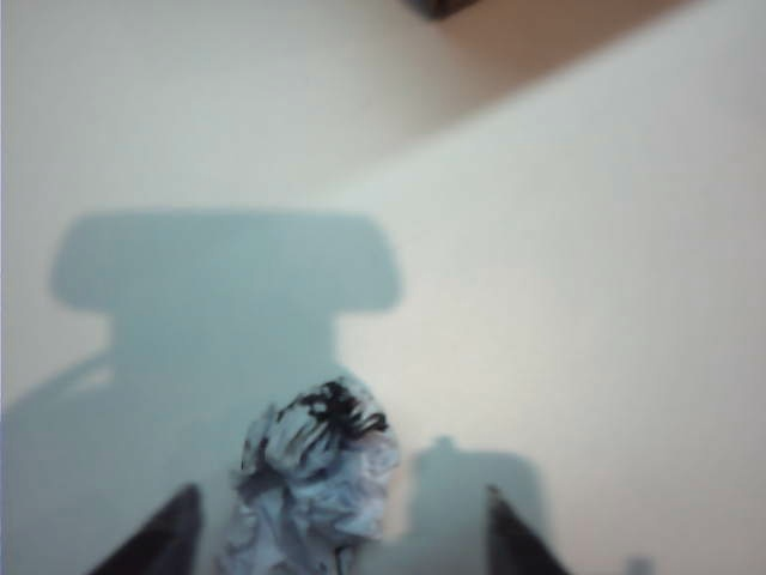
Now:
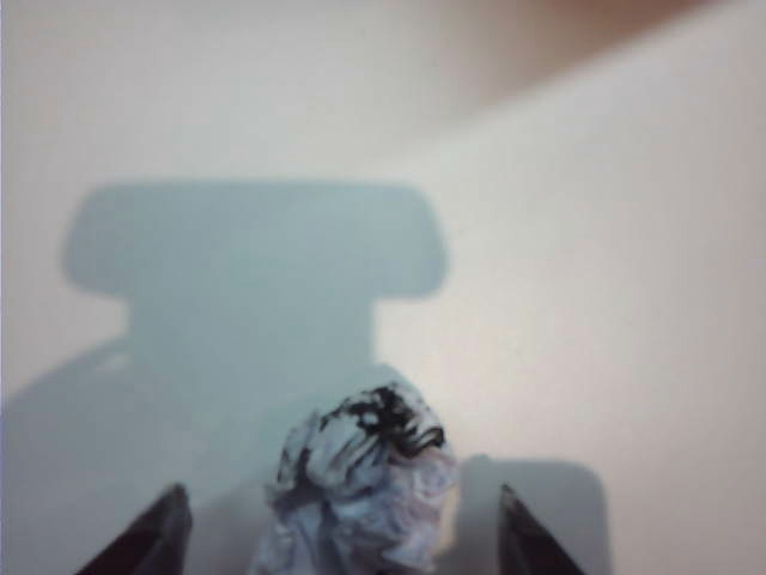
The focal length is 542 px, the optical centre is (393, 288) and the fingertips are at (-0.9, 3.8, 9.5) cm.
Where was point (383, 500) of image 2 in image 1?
[335, 480]
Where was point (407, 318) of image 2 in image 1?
[365, 330]
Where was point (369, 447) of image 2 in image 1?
[320, 433]
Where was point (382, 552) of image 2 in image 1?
[334, 524]
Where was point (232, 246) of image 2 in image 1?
[203, 267]
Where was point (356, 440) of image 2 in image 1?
[308, 427]
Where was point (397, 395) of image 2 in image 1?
[344, 387]
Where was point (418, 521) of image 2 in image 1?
[366, 497]
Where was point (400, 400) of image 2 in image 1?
[345, 391]
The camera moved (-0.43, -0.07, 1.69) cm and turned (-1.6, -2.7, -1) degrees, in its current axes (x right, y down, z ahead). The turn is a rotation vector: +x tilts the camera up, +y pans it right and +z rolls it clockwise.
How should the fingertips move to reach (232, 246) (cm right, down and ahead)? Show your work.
Match in image 1: (203, 267)
Lens distortion: small
Without the rotation = (203, 267) rotated by (1.6, 2.7, 1) degrees = (231, 249)
Parallax in y = 249 - 246 = 3 px, too small to triangulate
Depth by eye ≈ 12.5 cm
Right of the camera = (x - centre x) × depth / focal length = (232 - 393) × 12.5 / 542 = -3.7 cm
Down from the camera = (y - centre y) × depth / focal length = (246 - 288) × 12.5 / 542 = -1.0 cm
Offset = (right, down, depth) - fingertips = (-3.7, -1.0, 12.5) - (-0.9, 3.8, 9.5) = (-2.8, -4.8, 3.0) cm
Would the fingertips close on that exact spot? no
